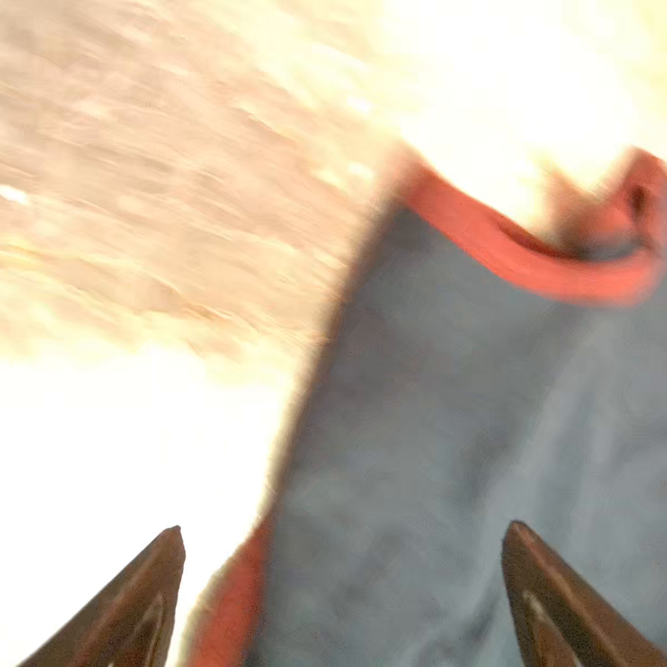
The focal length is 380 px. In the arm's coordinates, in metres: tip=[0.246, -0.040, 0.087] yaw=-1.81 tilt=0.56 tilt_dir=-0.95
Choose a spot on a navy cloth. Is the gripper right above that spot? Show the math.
Navy cloth: pixel (645, 429)
Spot straight below the gripper: (270, 441)
Error right in the picture ≈ 0.263 m
Error up in the picture ≈ -0.023 m (as if seen from straight overhead; perspective puts the point's pixel above the landing spot)
Picture right, in the arm's axes = (cos(yaw), sin(yaw)) = (cos(-1.81), sin(-1.81)) = (-0.237, -0.972)
Picture up, in the arm's axes = (-sin(yaw), cos(yaw)) = (0.972, -0.237)
Move = error right × picture right + error up × picture up = 0.263 × (-0.237, -0.972) + (-0.023) × (0.972, -0.237) = (-0.085, -0.250) m
Target = tip + move = (0.246, -0.040) + (-0.085, -0.250) = (0.161, -0.290) m
Length of the move = √((-0.085)² + (-0.250)²) = 0.264 m
Lined up (within 0.02 m)? 0.264 ≥ 0.02, so no
